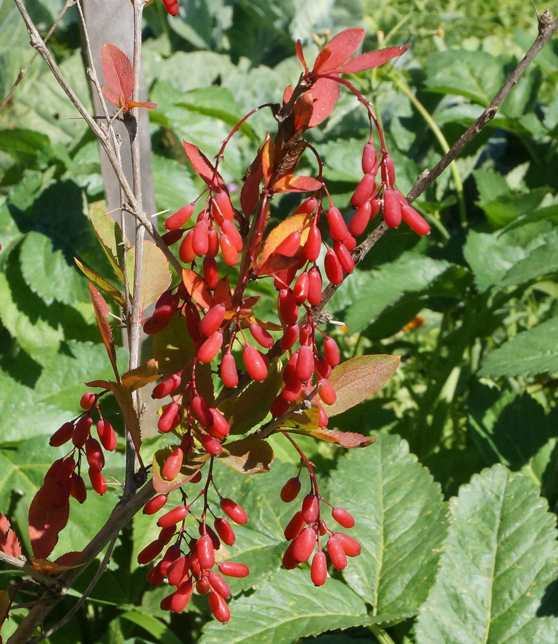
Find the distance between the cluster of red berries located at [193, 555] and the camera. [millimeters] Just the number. 354
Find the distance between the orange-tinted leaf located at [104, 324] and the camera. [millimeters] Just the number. 335
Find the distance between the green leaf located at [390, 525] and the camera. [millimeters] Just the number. 529
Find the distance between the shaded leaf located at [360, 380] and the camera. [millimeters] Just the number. 352
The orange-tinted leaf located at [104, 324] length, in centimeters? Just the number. 3.1
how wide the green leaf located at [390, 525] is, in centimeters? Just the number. 5.6
